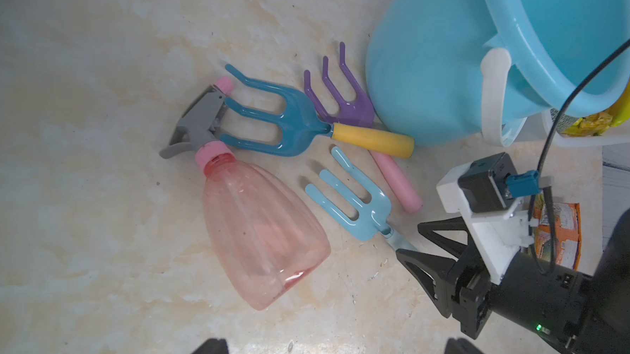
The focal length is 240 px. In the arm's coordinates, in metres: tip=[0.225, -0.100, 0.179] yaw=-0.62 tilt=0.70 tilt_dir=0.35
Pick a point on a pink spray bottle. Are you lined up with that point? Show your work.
Pink spray bottle: pixel (261, 235)
Where the gripper would land if lowered straight down: (278, 293)
Gap right in the picture: about -0.012 m
Gap up in the picture: about 0.039 m
Picture right, in the arm's axes = (cos(yaw), sin(yaw)) = (cos(-0.62), sin(-0.62)) = (0.814, -0.581)
Picture up, in the arm's axes = (-sin(yaw), cos(yaw)) = (0.581, 0.814)
Move = gap right * picture right + gap up * picture up = -0.012 * (0.814, -0.581) + 0.039 * (0.581, 0.814) = (0.013, 0.039) m
Target = tip + move = (0.225, -0.100) + (0.013, 0.039) = (0.238, -0.061) m
Distance to move = sqrt(0.013^2 + 0.039^2) = 0.041 m
Lined up (within 0.02 m)? 0.041 >= 0.02, so no
